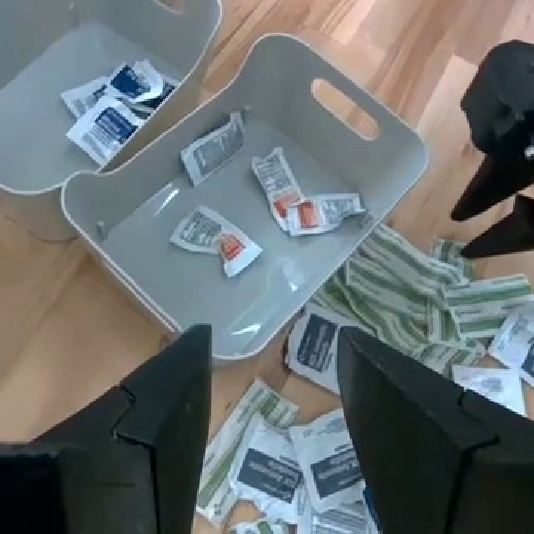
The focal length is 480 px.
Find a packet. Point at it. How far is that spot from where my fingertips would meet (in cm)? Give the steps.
Where the fingertips would meet: pixel (276, 354), depth ≈ 11.0 cm
Packet: pixel (206, 235), depth ≈ 33.6 cm
Forward = object depth - fingertip depth = 33.6 - 11.0 = 22.6 cm
Right of the fingertips ≈ -2.7 cm
Down from the fingertips ≈ -4.4 cm
Straight-line distance = sqrt(forward^2 + right^2 + down^2) = sqrt(22.6^2 + (-2.7)^2 + (-4.4)^2) = 23.2 cm
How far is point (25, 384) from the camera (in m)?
0.291
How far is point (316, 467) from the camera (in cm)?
29.1
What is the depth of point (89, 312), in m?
0.313
